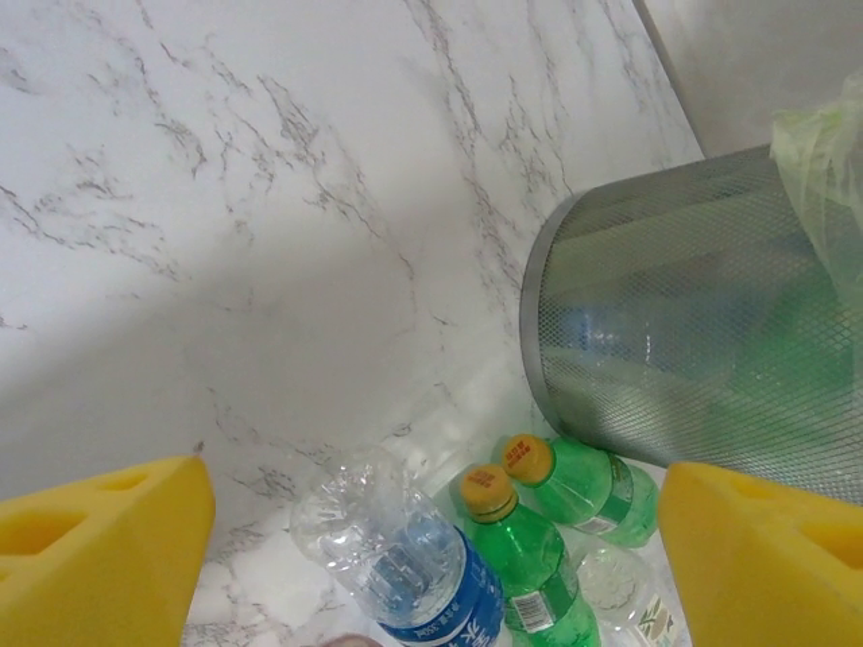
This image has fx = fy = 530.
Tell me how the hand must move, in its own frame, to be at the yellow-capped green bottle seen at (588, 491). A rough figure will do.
10 cm right, then 19 cm down, then 18 cm forward
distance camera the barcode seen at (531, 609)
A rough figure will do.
31 cm
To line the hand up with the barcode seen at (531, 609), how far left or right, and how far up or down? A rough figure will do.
6 cm right, then 23 cm down
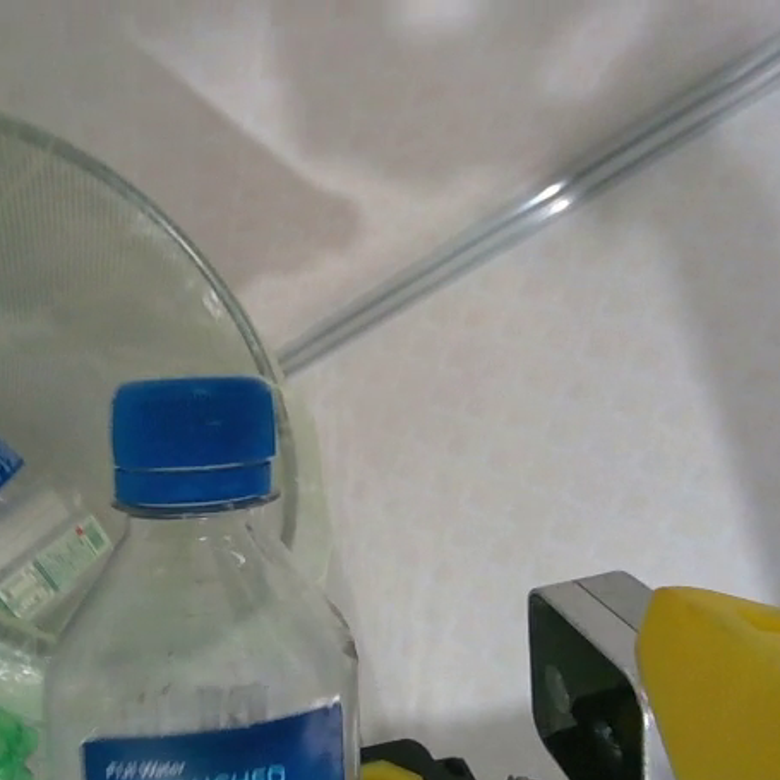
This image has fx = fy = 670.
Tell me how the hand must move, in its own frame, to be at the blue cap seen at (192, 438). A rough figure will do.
2 cm left, then 1 cm up, then 3 cm forward
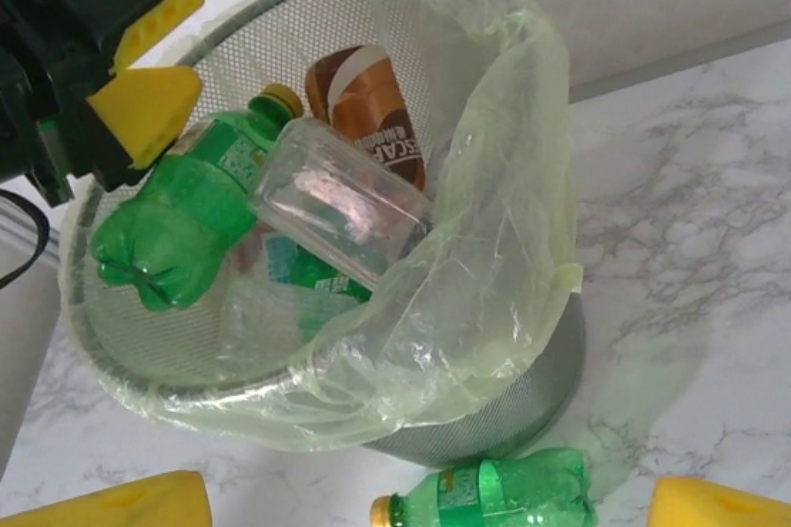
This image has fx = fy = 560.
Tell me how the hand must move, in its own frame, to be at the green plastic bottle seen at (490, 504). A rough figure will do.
4 cm right, then 22 cm down, then 21 cm forward
